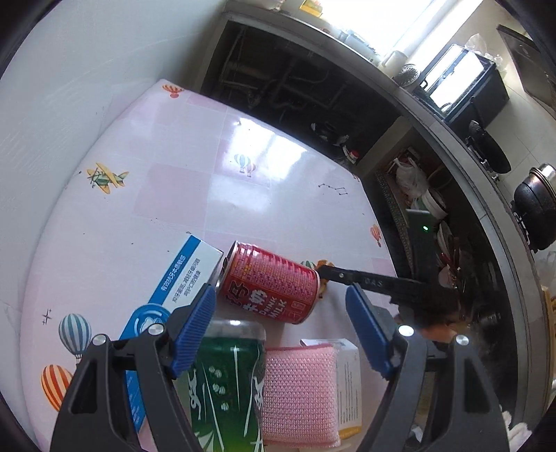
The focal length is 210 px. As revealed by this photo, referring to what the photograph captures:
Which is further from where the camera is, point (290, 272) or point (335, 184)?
point (335, 184)

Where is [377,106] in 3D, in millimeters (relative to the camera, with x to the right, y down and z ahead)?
(615, -794, 1060)

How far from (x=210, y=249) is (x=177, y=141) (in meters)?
0.215

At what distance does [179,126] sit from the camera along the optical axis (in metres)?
0.315

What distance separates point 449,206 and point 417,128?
0.555 meters

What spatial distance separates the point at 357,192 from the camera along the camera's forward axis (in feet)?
1.522

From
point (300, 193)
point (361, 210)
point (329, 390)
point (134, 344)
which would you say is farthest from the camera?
point (361, 210)

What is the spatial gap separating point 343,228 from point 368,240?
6.5cm

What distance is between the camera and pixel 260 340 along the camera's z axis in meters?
0.143

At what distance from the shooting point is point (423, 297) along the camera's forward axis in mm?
153

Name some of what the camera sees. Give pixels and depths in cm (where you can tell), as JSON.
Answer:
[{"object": "white wall", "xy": [70, 104]}, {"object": "blue-and-white carton", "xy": [181, 278], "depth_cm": 16.9}, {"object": "white-and-orange box", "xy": [349, 376], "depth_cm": 21.9}, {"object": "pink sponge", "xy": [299, 386], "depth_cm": 14.7}, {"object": "green can", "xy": [226, 382], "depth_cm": 11.6}, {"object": "red milk-drink can", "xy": [271, 285], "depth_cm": 17.5}]

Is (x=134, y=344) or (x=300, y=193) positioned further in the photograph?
(x=300, y=193)

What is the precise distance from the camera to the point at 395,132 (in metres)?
0.853

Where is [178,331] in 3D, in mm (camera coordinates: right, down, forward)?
(-41, 40, 75)

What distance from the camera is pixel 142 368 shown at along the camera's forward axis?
51 mm

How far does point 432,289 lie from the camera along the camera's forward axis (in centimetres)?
14.9

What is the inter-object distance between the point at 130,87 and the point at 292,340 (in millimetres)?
531

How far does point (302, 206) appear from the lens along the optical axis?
346 mm
